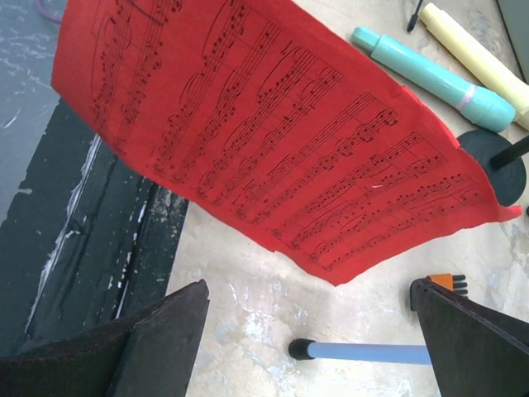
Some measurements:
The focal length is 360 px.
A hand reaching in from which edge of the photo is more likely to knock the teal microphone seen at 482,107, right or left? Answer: right
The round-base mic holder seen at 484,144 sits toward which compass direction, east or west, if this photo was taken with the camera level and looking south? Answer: west
